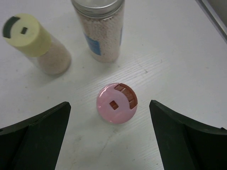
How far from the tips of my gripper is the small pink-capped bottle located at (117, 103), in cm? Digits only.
1

